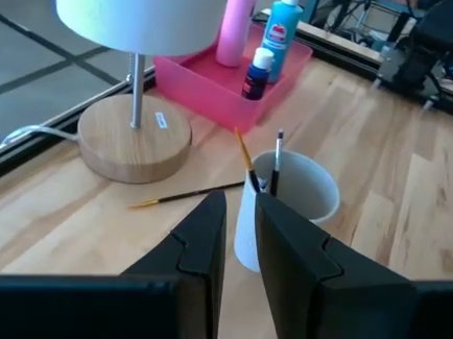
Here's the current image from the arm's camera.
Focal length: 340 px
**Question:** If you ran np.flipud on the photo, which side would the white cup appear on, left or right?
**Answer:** Right

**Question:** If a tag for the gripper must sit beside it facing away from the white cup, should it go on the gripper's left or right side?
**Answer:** Left

